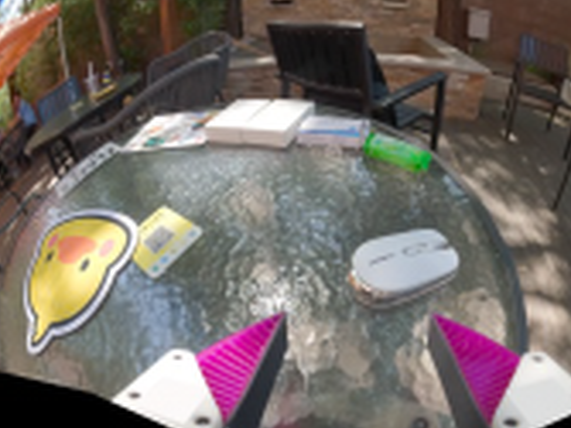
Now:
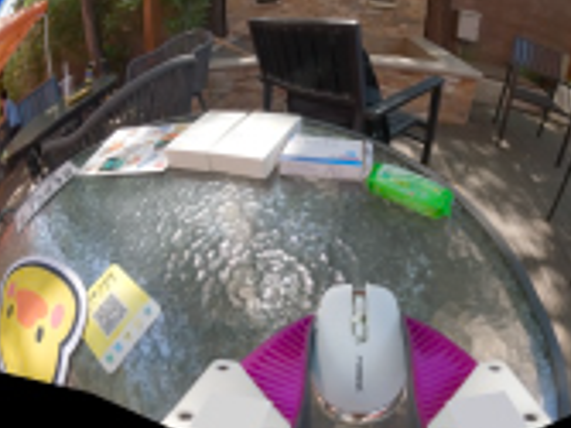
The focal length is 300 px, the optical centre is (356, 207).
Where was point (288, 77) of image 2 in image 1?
[304, 74]
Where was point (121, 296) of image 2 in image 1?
[169, 226]
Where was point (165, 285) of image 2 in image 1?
[207, 217]
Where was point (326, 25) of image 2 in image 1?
[336, 27]
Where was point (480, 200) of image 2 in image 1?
[487, 190]
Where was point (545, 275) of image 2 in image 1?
[548, 260]
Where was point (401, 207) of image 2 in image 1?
[389, 164]
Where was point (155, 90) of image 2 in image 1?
[184, 85]
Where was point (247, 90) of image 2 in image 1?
[264, 89]
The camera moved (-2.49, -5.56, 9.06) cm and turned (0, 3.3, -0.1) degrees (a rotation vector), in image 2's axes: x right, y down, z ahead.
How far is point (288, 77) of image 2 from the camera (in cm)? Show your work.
In image 1: (304, 74)
Lens distortion: too large to triangulate
Depth by eye: about 89.1 cm
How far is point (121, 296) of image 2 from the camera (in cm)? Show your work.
In image 1: (169, 226)
Lens distortion: too large to triangulate
Depth by eye: about 19.0 cm
